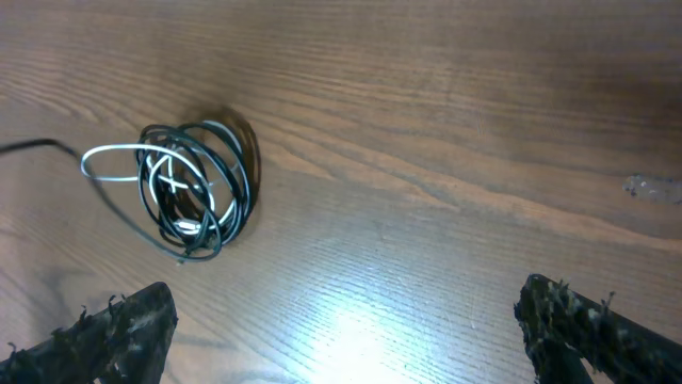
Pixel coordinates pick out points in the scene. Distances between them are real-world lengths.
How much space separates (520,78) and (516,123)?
3.5 centimetres

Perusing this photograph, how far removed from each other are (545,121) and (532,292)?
0.205m

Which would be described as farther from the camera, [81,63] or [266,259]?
[81,63]

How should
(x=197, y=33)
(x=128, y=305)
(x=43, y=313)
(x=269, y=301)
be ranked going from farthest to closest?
(x=43, y=313) → (x=197, y=33) → (x=269, y=301) → (x=128, y=305)

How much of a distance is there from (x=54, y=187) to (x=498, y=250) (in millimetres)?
544

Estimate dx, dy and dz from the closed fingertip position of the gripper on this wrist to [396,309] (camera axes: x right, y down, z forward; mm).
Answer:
(48, 62, 184)

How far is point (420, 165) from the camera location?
0.924 feet

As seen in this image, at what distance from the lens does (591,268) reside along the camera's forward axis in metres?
0.232

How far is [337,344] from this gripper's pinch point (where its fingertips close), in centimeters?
22.3

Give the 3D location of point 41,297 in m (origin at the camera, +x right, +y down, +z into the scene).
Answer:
(-0.394, 0.142, 0.455)

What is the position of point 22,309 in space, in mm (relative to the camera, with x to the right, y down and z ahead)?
(-428, 163, 467)

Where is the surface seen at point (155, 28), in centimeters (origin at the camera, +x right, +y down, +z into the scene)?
(-22.1, -19.6, 41.5)

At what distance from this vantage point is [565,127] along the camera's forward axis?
245 mm

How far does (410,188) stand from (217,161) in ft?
0.588

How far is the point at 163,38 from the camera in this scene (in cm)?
40.8

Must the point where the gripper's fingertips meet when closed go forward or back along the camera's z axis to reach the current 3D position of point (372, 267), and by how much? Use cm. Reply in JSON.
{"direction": "forward", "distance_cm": 19.4}

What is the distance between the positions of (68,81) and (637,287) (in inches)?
25.71

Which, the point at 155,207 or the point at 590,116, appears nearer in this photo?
the point at 590,116

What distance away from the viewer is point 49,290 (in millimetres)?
449

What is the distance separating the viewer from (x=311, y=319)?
30.6cm

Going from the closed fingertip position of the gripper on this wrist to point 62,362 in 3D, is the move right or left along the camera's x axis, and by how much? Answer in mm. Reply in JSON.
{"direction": "left", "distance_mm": 47}

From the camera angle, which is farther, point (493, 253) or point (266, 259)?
point (266, 259)

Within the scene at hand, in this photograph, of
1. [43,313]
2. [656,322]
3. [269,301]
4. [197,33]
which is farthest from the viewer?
[43,313]

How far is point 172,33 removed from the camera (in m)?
0.403

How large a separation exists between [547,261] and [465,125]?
0.380 ft

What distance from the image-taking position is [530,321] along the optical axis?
9.1cm

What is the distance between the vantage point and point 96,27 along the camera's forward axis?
1.509 ft
